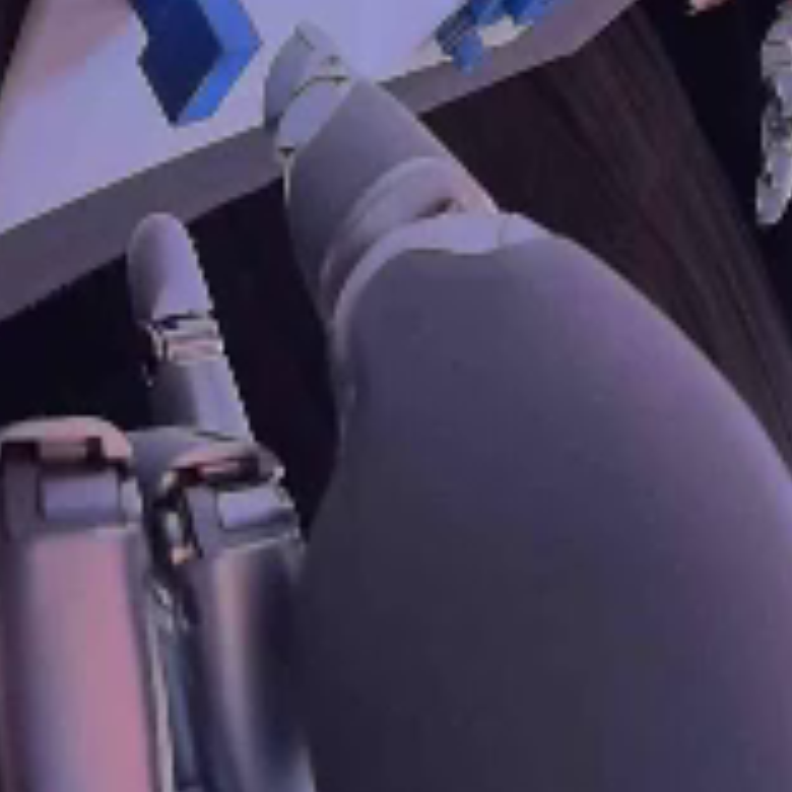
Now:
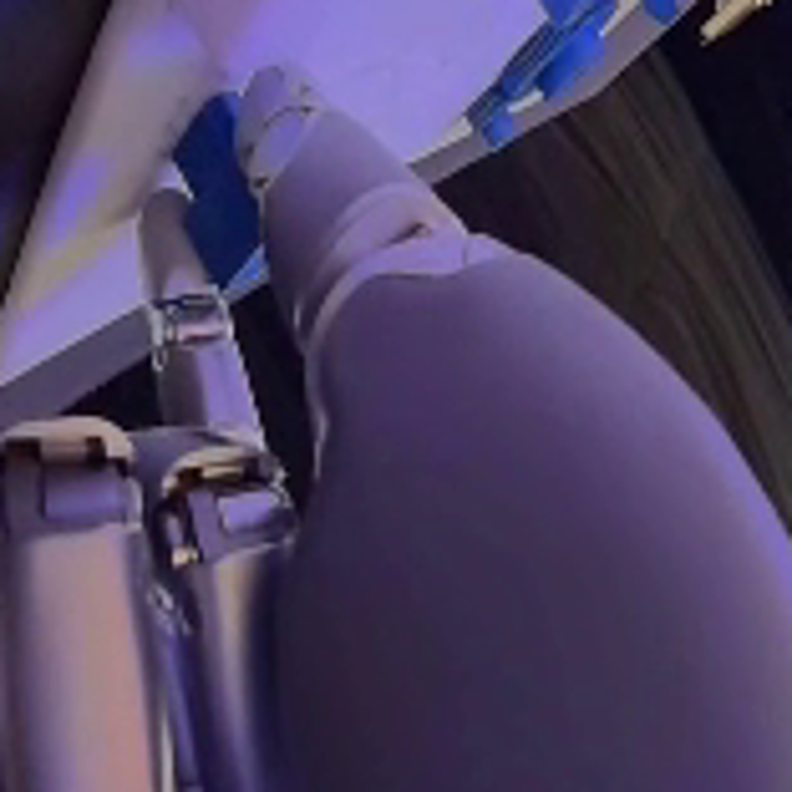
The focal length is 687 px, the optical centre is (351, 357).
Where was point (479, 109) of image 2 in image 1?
[449, 29]
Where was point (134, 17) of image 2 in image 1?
out of view
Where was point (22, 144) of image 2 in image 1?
out of view
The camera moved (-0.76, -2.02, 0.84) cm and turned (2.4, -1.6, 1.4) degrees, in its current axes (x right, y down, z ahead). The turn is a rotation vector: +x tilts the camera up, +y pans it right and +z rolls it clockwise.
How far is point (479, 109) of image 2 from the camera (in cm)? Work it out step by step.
Same point in image 1: (449, 29)
Lens distortion: too large to triangulate
Estimated depth ~ 29.9 cm
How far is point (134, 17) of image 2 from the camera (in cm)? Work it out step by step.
Same point in image 1: out of view, so can't triangulate
Estimated depth ~ 9.2 cm
